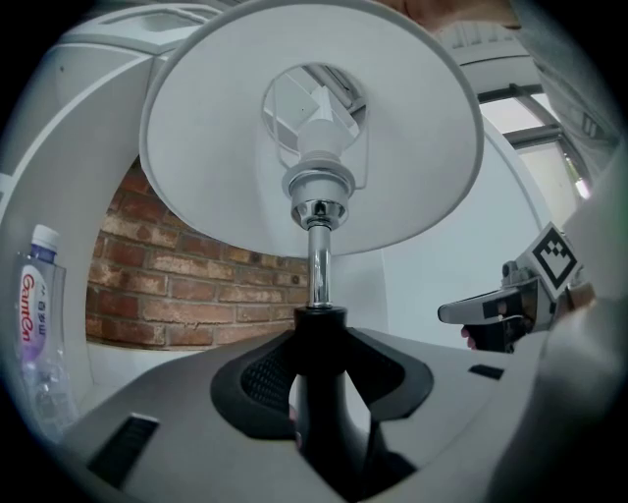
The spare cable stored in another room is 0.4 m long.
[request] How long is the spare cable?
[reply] 0.4 m
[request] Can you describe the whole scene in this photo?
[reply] A wide-angle wrist or hand-held camera looks up at a white lampshade on a shiny metal stem, with black gripper fingers around the stem's lower part. A brick wall section is visible behind it, with a plastic bottle on the left. Another gripper-like device with a black-and-white tag is on the right, near a window.
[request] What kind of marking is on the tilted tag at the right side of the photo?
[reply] a black-and-white blocky square pattern
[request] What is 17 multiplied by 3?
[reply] 51
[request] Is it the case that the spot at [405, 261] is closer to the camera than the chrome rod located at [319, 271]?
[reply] No
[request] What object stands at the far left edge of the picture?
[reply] a plastic bottle
